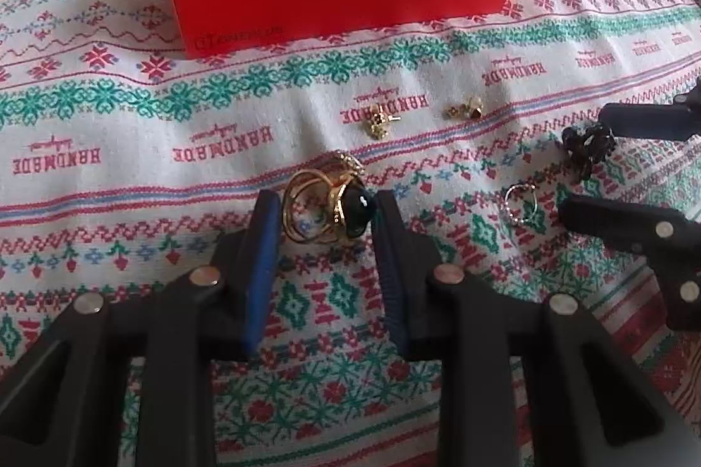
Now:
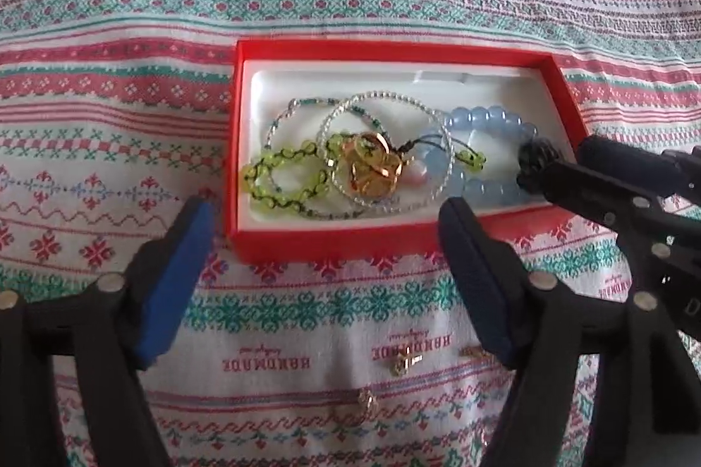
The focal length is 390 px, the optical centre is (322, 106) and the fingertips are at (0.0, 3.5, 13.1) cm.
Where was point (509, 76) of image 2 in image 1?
out of view
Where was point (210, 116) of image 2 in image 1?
out of view
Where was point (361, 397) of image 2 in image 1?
[342, 157]
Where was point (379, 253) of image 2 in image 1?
[327, 31]
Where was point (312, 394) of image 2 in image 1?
[281, 171]
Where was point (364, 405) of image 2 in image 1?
[348, 165]
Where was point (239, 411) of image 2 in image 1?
[195, 201]
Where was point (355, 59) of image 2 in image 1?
out of view
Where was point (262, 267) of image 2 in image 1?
[208, 58]
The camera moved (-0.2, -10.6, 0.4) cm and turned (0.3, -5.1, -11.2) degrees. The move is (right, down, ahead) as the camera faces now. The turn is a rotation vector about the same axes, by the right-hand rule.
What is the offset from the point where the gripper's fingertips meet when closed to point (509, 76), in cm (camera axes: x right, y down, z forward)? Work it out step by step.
Match in image 1: out of view, so can't triangulate
Depth ≈ 20.0 cm
Right of the camera ≈ 10.5 cm
Down from the camera ≈ -1.7 cm
From the fingertips = (right, down, depth) - fingertips = (10.5, -1.7, 20.0) - (0.0, 3.5, 13.1) = (10.5, -5.2, 6.9) cm
Between the fingers? no
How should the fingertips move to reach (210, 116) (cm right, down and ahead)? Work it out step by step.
Match in image 1: out of view, so can't triangulate
Depth ≈ 21.1 cm
Right of the camera ≈ -6.3 cm
Down from the camera ≈ 0.6 cm
From the fingertips = (right, down, depth) - fingertips = (-6.3, 0.6, 21.1) - (0.0, 3.5, 13.1) = (-6.3, -2.9, 8.0) cm
Between the fingers? no
